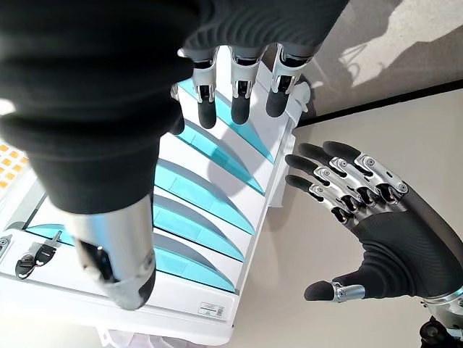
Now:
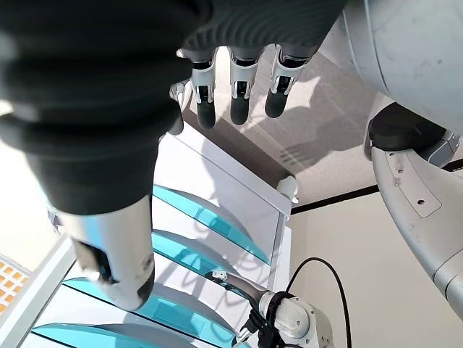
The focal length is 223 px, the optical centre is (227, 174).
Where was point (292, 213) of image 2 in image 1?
[298, 125]
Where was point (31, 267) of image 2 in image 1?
hidden
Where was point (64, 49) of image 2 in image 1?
on the gripper
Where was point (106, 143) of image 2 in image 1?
on the gripper
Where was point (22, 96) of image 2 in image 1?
on the gripper
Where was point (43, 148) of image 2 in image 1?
on the gripper
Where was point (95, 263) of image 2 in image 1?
on the gripper
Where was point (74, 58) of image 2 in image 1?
on the gripper
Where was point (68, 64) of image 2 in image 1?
on the gripper
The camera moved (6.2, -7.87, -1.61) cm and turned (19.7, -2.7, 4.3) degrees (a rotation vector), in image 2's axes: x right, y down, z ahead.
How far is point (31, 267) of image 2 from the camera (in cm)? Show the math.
In image 1: hidden, so can't triangulate
Depth ≈ 47.3 cm
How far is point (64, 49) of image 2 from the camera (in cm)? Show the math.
In image 1: it moves with the camera, so can't triangulate
Depth ≈ 3.7 cm
